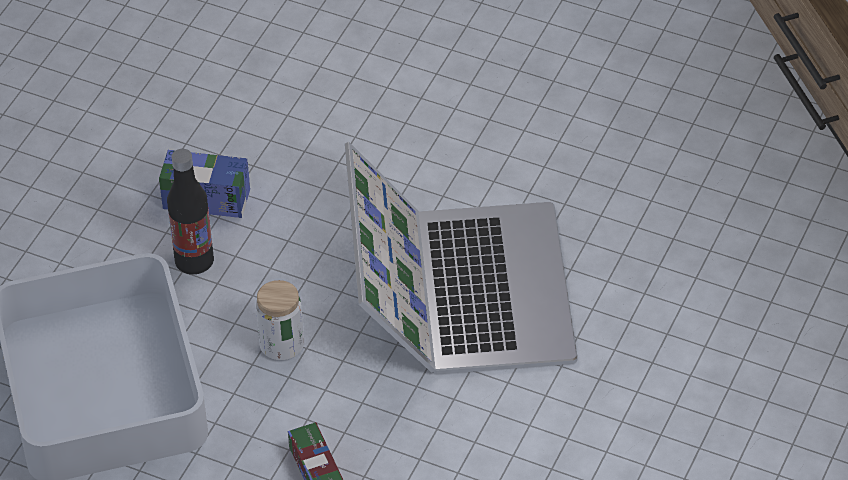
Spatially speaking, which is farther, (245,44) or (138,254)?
(245,44)

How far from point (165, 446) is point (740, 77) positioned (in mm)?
1156

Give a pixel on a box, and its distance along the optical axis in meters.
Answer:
[215, 181], 4.370 meters

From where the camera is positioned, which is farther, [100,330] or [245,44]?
[245,44]

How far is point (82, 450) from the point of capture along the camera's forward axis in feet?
13.286

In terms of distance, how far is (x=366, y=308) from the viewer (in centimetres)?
407.5

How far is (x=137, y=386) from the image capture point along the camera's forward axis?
165.13 inches

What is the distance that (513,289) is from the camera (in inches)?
168.99

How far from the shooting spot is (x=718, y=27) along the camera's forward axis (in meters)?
4.673

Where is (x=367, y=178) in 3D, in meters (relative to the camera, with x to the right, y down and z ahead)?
(-0.085, -0.092, 4.275)

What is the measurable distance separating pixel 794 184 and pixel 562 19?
0.511m

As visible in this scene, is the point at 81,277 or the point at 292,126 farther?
the point at 292,126

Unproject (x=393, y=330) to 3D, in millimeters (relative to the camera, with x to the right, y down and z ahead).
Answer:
(-44, 130, 4117)

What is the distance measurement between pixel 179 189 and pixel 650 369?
743 millimetres

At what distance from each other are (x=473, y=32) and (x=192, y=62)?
461 millimetres

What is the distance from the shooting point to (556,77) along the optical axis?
15.106 ft

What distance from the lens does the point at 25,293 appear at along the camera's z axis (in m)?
4.243

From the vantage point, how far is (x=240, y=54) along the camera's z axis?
15.267 ft

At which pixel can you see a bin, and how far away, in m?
[100, 367], 4.220 m
